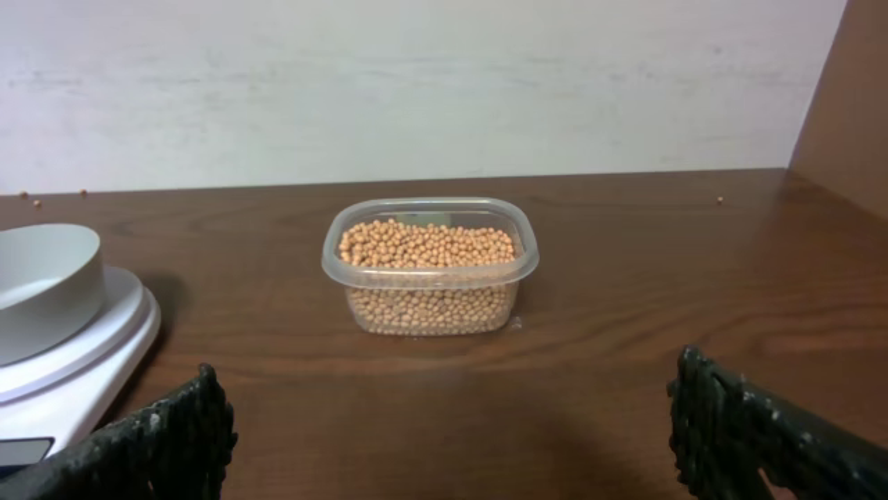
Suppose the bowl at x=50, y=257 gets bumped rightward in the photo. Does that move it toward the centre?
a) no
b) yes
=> b) yes
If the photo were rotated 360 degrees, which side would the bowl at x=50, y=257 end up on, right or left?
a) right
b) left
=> b) left
